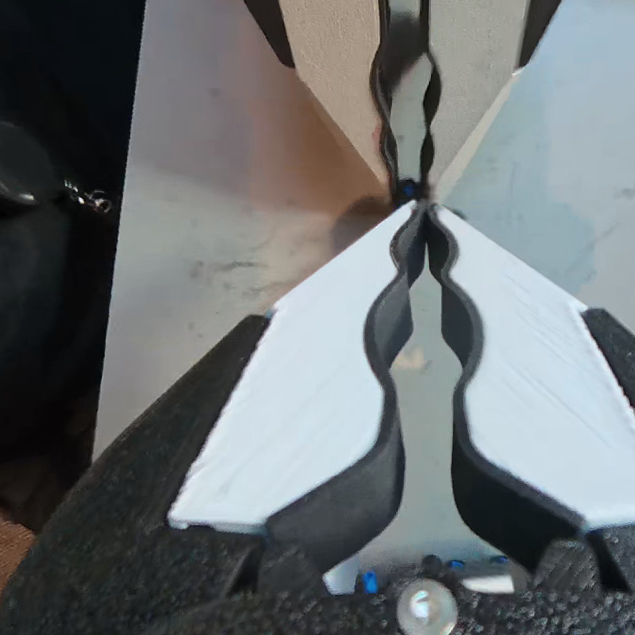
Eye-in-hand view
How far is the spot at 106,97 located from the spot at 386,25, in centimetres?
15.6cm
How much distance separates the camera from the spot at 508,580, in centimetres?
17.3cm
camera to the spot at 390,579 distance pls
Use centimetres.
20.8cm
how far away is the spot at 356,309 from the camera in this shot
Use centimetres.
9.7cm
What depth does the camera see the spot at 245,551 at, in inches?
2.6in
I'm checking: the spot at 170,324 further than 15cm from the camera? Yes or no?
Yes
